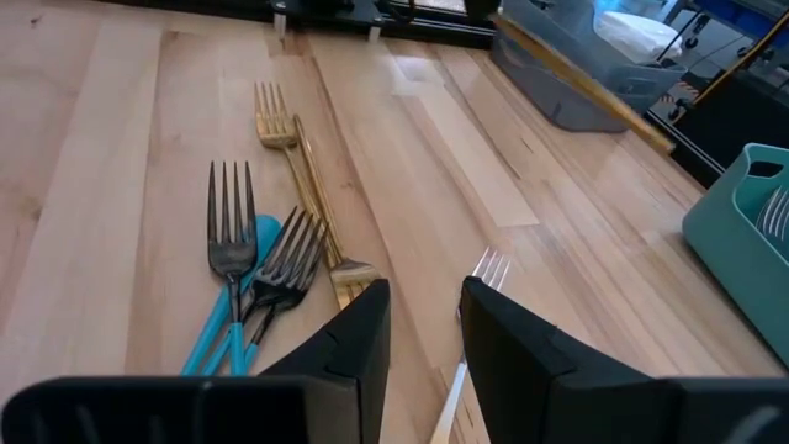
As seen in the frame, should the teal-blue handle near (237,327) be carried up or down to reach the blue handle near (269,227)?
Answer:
Up
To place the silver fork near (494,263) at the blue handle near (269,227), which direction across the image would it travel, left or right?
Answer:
Left
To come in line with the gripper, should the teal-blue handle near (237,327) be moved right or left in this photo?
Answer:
Right
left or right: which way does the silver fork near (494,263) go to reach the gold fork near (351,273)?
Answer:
Left
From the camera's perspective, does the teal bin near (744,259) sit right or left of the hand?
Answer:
Right
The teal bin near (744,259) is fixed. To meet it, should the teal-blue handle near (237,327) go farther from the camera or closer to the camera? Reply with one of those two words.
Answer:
Farther
